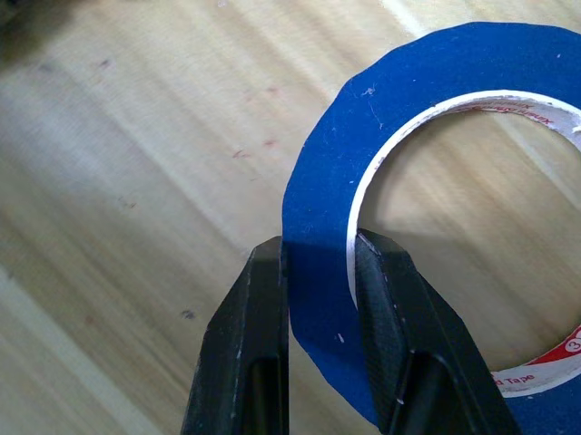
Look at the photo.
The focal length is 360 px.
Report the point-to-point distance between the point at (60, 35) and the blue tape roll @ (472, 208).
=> Best guess: 14.0 centimetres.
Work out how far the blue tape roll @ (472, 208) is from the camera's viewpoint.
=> Around 10.9 centimetres.
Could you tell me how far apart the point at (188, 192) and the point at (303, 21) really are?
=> It comes to 6.4 centimetres.
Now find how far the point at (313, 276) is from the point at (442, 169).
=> Looks like 5.3 centimetres.
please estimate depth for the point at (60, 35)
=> Its depth is about 11.2 centimetres.
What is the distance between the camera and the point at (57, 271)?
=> It's 11.5 centimetres away.
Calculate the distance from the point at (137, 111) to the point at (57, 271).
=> The distance is about 5.8 centimetres.
